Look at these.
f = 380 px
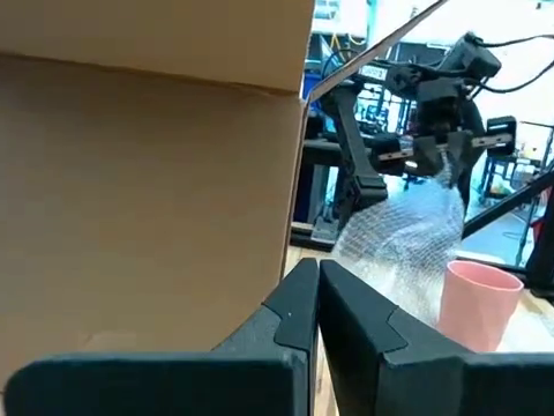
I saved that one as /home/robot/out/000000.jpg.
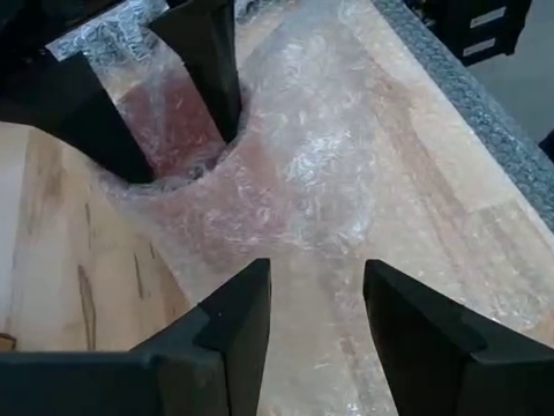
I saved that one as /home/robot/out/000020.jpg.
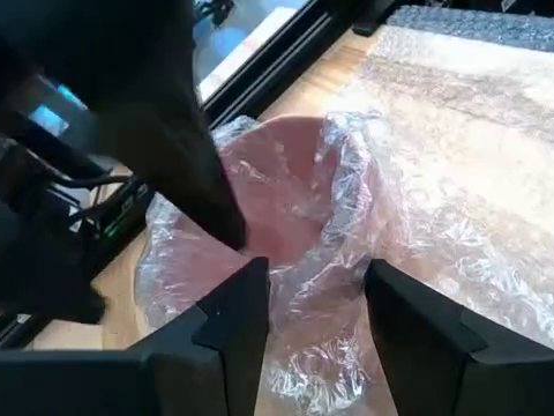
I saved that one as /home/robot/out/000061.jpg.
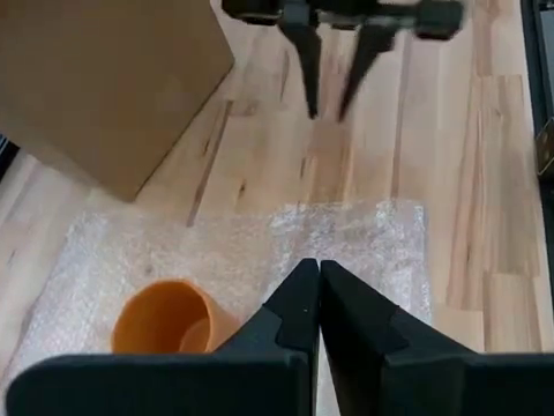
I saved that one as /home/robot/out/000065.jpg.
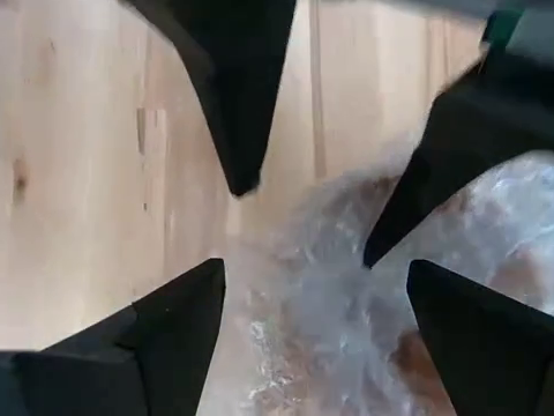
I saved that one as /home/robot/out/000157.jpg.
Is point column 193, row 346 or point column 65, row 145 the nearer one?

Point column 193, row 346.

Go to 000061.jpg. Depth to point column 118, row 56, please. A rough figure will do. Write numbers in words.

Eight centimetres.

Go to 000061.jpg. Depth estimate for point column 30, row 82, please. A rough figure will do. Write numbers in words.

Eleven centimetres.

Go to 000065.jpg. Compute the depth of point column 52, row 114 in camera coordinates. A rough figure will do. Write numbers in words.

Thirty-six centimetres.

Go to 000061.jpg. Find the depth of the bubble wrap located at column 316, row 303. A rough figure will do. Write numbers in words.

Eleven centimetres.

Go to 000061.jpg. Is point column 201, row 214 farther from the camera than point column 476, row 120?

No.

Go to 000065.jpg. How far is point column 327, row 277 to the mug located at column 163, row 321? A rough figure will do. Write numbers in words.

Twenty-nine centimetres.

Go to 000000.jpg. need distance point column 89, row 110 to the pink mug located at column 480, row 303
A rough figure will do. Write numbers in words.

Forty-six centimetres.

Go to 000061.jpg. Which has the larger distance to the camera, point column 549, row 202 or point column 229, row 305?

Point column 549, row 202.

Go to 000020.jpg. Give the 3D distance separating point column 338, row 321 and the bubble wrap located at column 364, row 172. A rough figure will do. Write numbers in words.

Eleven centimetres.

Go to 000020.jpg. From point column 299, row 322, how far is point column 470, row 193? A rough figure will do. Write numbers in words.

Fifteen centimetres.

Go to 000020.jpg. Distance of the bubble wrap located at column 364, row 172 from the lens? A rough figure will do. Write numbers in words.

Twenty-eight centimetres.

